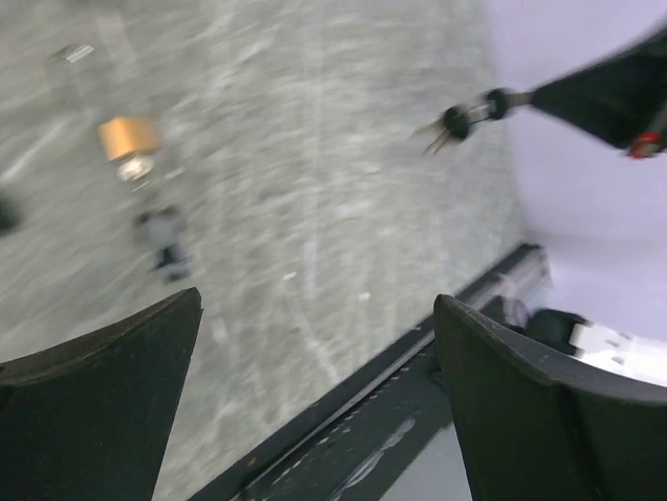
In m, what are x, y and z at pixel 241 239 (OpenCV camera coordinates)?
(-0.082, -0.012, 0.370)

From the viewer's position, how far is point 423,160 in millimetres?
551

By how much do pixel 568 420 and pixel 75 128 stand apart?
0.333m

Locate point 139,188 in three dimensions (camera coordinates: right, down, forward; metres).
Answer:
(-0.149, -0.050, 0.314)

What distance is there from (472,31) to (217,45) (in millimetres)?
468

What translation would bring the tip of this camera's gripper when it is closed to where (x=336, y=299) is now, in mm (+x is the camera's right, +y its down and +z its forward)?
(10, 32, 294)

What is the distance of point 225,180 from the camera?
0.362 meters

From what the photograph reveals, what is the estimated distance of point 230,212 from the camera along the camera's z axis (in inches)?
14.36

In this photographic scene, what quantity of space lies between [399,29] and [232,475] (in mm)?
546

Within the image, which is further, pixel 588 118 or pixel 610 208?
pixel 610 208

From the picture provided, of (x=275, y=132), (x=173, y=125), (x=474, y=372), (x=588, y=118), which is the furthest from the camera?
(x=275, y=132)

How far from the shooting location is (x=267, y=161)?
391mm

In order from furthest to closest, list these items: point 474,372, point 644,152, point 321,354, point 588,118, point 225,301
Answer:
point 321,354 > point 225,301 > point 588,118 > point 644,152 > point 474,372

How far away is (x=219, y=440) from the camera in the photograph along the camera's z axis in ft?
1.158

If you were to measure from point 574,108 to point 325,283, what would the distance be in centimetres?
27.0

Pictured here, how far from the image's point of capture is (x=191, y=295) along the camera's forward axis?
0.474 feet

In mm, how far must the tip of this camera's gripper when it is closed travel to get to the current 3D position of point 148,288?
217

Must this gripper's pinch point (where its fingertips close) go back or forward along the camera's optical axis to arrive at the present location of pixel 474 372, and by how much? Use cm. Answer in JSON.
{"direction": "back", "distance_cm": 4.3}

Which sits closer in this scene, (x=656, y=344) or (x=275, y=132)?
(x=275, y=132)

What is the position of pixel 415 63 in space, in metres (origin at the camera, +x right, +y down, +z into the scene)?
(0.112, -0.256, 0.547)

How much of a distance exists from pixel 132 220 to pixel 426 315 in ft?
1.257

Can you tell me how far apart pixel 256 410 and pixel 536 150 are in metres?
0.650

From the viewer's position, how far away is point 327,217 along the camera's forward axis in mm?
439

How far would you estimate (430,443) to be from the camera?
544mm

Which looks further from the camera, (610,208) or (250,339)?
(610,208)

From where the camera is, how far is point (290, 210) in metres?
0.407

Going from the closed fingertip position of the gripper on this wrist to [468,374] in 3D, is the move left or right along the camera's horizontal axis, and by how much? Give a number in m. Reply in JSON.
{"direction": "right", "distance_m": 0.043}
